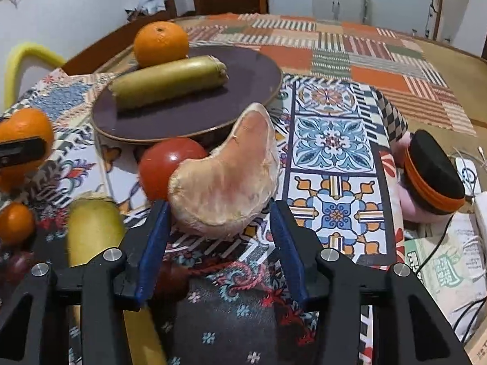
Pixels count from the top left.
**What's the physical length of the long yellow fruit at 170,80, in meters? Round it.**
Maybe 0.11 meters.

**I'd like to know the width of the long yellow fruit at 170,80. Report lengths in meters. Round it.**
0.03 meters wide.

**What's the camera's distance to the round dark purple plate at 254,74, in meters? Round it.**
Close to 0.25 meters.

